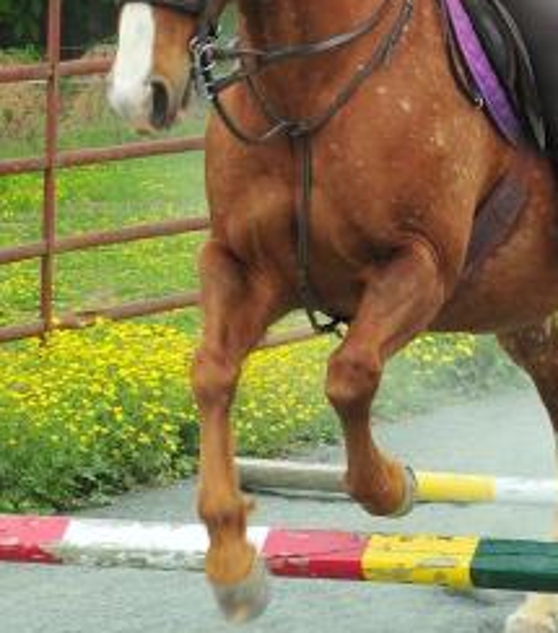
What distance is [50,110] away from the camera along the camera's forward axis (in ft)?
30.5

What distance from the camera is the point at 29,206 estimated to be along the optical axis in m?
17.6

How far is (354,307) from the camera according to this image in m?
5.82

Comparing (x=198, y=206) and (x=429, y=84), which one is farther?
(x=198, y=206)

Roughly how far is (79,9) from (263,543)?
18.4m

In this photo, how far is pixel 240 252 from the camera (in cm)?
567

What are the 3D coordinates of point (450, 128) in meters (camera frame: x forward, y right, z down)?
(5.85, 0.40, -0.44)

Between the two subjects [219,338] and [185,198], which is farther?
[185,198]

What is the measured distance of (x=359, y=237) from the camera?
18.6ft

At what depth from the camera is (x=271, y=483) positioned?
7495 millimetres

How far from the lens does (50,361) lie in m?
9.19

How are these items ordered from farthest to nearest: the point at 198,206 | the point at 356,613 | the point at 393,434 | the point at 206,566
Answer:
the point at 198,206, the point at 393,434, the point at 356,613, the point at 206,566

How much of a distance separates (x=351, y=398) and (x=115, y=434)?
319cm

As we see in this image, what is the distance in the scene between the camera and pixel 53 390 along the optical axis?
8837 mm

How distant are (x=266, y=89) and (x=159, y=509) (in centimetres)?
303

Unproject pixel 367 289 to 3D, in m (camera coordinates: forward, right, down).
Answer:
(5.70, 0.20, -0.06)

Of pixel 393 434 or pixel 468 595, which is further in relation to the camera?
pixel 393 434

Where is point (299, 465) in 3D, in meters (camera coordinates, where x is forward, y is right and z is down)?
(7.53, 0.06, 0.45)

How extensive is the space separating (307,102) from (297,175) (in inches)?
6.6

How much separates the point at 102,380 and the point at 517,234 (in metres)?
3.05

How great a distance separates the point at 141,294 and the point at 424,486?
21.3 feet

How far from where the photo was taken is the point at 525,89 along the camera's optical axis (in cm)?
618

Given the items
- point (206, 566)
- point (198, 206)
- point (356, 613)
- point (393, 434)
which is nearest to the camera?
point (206, 566)
